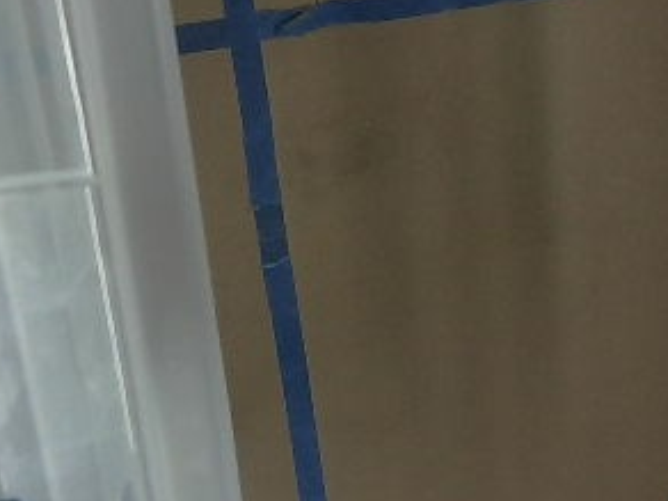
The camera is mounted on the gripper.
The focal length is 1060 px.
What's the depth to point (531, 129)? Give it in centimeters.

36.6 centimeters.

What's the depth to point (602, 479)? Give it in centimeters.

42.8 centimeters.

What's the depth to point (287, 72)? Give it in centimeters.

34.8 centimeters.

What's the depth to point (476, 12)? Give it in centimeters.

34.7 centimeters.

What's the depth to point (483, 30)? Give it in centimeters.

35.0 centimeters.

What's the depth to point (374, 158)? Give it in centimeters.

36.4 centimeters.

